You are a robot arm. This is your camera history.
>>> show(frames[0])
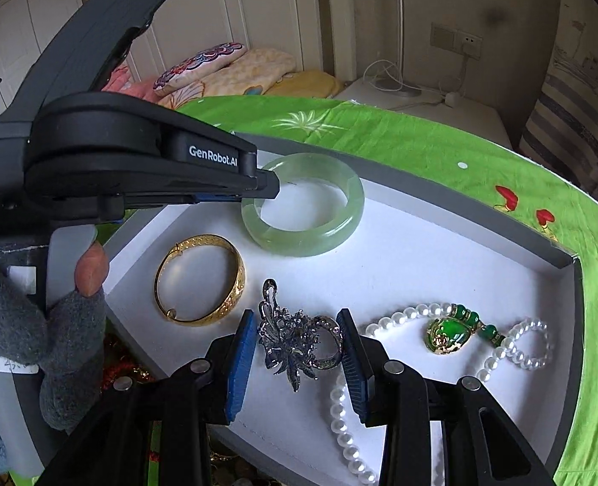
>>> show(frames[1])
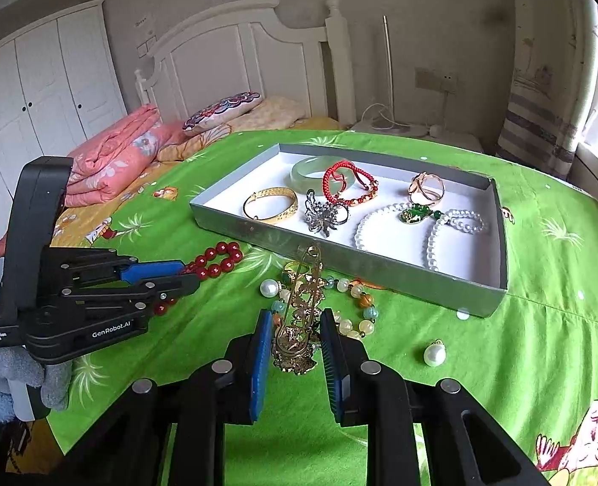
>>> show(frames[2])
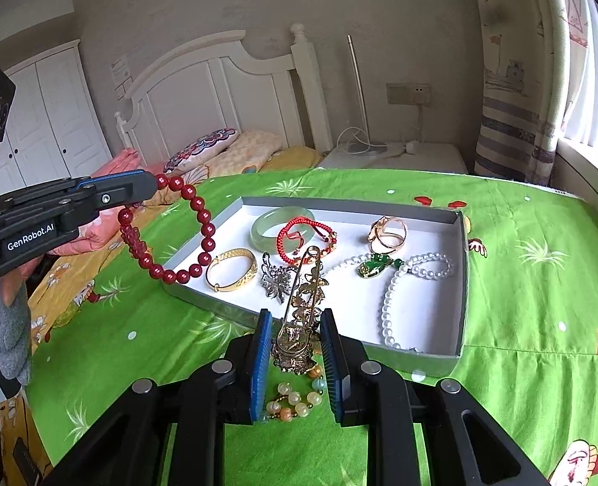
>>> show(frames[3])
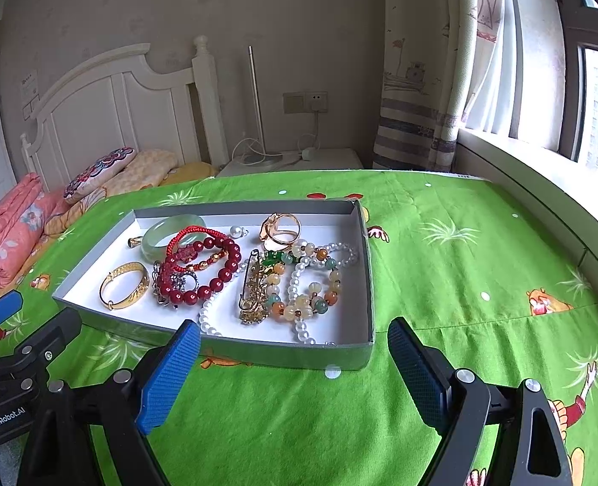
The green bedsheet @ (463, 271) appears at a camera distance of 20.7 centimetres.
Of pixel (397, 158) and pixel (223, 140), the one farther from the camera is pixel (223, 140).
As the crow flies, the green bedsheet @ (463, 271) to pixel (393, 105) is 63.1 centimetres.
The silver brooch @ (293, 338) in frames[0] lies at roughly 11.4 centimetres from the camera.
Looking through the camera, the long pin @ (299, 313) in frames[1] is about 12.2 centimetres away.
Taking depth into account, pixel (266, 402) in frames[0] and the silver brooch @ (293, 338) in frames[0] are 3.4 centimetres apart.
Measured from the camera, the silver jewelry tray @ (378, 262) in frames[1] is 16.7 centimetres away.
